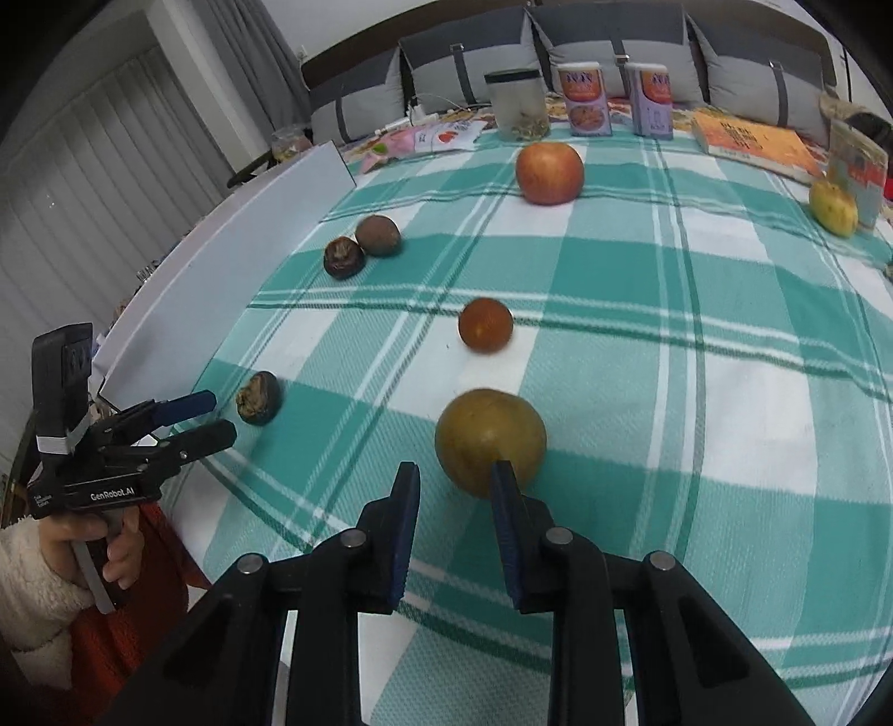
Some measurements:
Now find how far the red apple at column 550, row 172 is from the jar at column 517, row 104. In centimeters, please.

25.9 cm

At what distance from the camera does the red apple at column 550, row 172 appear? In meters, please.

0.250 m

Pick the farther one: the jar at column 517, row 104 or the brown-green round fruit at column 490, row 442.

the jar

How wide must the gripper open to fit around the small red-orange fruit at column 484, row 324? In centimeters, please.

3.2 cm

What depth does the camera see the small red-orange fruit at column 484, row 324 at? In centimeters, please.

18.4 cm

